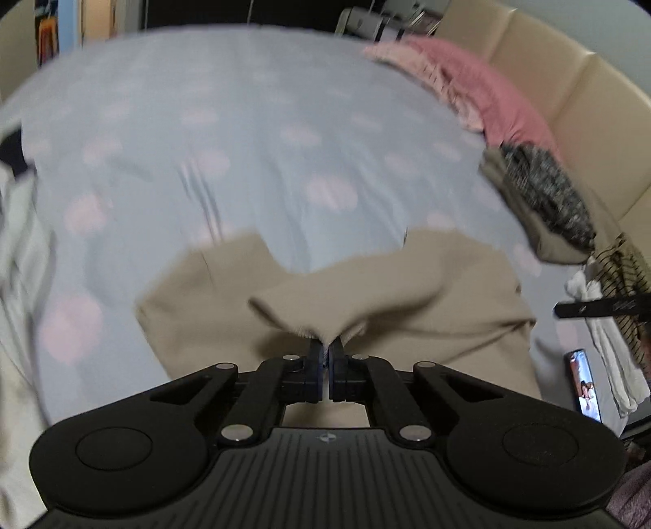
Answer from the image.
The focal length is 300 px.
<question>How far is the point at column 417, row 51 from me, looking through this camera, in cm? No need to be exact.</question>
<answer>The point at column 417, row 51 sits about 83 centimeters away.</answer>
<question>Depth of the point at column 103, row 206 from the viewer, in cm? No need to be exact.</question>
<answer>Close to 28 centimeters.</answer>
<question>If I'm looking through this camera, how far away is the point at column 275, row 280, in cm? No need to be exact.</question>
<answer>Estimated at 26 centimeters.</answer>
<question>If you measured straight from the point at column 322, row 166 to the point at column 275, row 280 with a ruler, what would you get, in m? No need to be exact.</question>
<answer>I get 0.22 meters.</answer>
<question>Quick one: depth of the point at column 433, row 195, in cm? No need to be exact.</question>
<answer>44 centimeters or so.</answer>
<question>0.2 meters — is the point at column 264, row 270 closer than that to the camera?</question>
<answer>no</answer>
